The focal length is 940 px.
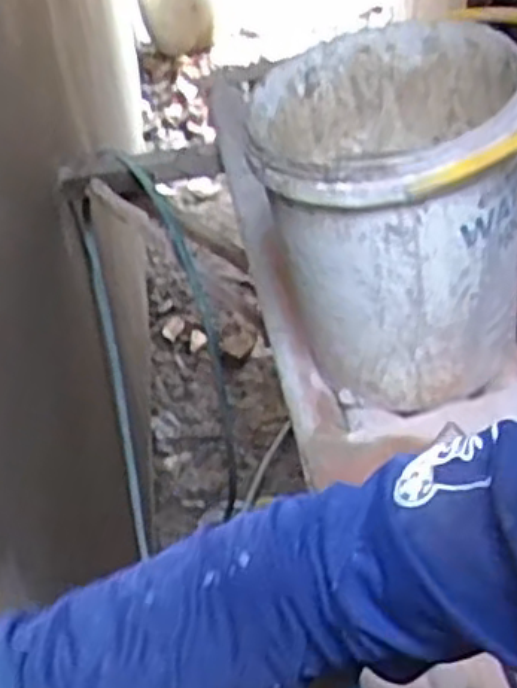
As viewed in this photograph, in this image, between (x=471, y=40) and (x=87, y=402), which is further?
(x=87, y=402)

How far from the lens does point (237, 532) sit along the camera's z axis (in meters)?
0.467

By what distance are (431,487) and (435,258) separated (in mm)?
619

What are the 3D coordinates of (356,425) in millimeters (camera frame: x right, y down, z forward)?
(125, 104, 1190)

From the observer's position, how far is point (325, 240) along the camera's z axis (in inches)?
39.77

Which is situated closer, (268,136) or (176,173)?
(268,136)

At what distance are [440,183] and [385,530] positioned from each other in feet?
1.909

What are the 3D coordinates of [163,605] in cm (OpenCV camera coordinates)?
(-4.6, 12.6, 44.3)

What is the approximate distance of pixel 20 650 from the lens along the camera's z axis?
42.2 centimetres

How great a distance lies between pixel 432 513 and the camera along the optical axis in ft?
1.304

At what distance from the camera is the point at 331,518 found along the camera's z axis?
0.445 metres

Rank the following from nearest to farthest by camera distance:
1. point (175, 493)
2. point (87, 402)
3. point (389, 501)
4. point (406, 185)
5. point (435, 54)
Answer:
point (389, 501) < point (406, 185) < point (435, 54) < point (87, 402) < point (175, 493)

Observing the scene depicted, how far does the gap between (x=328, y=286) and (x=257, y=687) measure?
640mm

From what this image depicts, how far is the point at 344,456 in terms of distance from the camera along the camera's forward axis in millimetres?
1134

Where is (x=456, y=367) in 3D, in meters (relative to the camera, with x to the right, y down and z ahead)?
(0.236, 0.028, 1.126)

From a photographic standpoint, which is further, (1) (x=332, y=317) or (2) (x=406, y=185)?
(1) (x=332, y=317)

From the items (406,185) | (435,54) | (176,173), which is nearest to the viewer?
(406,185)

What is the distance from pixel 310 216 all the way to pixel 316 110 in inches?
7.53

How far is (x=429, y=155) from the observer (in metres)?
0.920

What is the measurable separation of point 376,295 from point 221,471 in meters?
1.816

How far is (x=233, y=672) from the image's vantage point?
1.471ft

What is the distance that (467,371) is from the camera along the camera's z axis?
1.132 metres

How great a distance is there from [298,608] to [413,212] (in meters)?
0.589
